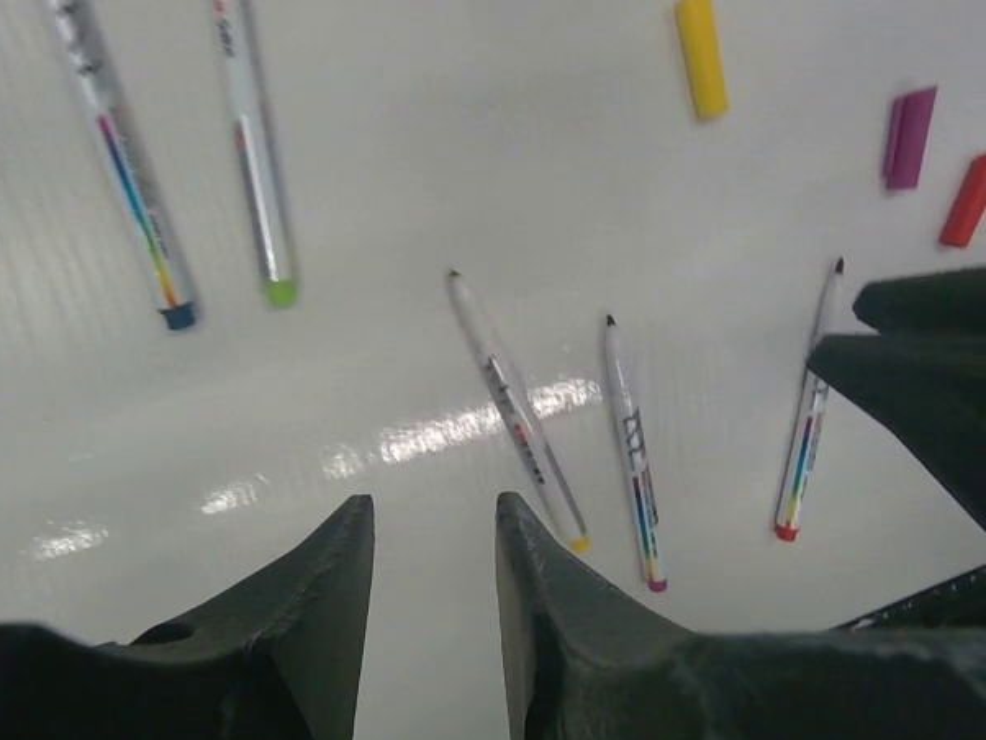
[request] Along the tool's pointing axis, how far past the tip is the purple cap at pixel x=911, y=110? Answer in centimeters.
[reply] approx. 18.6 centimeters
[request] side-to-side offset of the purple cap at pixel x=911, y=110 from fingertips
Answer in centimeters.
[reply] right by 19.5 centimeters
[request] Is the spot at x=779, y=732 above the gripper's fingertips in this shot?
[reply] no
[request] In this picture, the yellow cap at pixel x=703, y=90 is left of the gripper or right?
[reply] right
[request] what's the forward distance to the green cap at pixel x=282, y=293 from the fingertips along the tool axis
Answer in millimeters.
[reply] approx. 85 millimeters
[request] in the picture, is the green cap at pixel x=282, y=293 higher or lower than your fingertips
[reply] higher
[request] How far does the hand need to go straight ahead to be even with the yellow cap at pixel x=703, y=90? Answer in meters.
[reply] approx. 0.161 meters
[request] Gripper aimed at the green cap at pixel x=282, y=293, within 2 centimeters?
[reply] no
